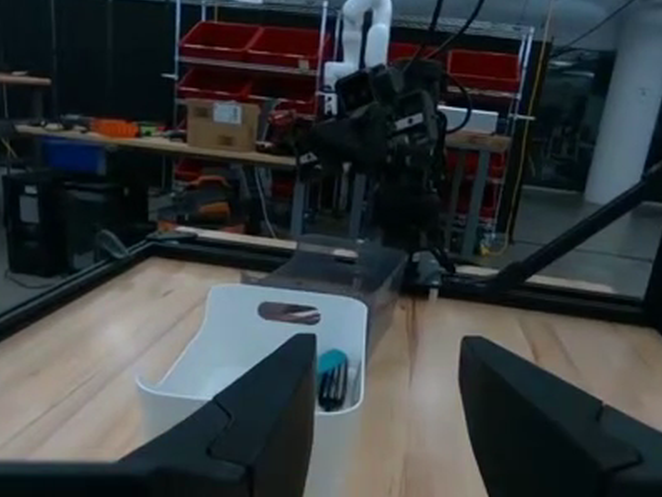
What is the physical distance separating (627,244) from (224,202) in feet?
9.499

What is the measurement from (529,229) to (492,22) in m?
1.661

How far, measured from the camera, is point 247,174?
3.324m

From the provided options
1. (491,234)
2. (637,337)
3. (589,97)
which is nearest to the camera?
(637,337)

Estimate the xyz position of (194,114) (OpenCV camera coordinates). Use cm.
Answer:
(-73.8, -72.4, 298.1)

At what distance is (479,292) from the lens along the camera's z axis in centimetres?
76.4

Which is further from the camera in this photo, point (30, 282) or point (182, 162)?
point (182, 162)

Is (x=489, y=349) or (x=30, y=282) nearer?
(x=489, y=349)

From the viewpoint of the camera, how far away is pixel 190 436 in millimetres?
64

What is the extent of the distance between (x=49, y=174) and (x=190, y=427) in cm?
347.6

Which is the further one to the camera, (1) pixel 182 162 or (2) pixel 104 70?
(2) pixel 104 70

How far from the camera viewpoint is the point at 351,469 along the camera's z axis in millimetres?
382

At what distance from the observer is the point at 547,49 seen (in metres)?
4.165

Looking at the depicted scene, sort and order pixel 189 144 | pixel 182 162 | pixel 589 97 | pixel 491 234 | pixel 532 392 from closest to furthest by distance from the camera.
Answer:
pixel 532 392
pixel 189 144
pixel 182 162
pixel 491 234
pixel 589 97

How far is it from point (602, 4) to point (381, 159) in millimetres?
4759

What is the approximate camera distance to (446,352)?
0.582 meters

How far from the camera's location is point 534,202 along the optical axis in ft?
15.420

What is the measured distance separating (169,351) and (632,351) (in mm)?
542

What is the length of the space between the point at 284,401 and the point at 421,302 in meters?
0.671

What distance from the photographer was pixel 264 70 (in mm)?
3867

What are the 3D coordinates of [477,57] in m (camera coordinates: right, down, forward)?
(1.082, -1.402, 3.990)

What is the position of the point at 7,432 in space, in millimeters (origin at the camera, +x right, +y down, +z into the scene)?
(-232, 132, 386)

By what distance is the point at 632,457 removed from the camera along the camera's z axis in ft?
0.191
